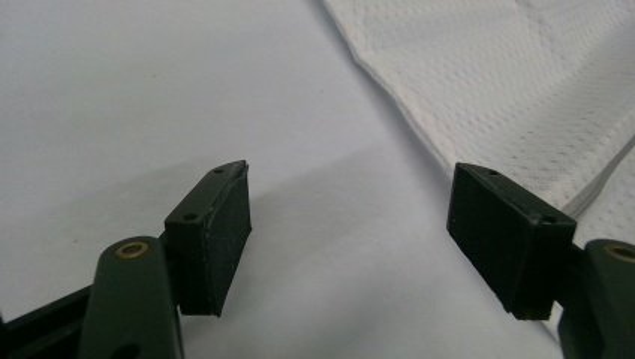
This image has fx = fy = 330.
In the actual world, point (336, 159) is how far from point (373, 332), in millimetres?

Roughly 73 mm.

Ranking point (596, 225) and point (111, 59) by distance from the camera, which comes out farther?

Point (596, 225).

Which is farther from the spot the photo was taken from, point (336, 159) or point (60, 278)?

Point (336, 159).

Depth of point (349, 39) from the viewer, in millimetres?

Roughly 166 mm.

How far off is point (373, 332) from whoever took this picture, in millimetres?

Roughly 124 mm.

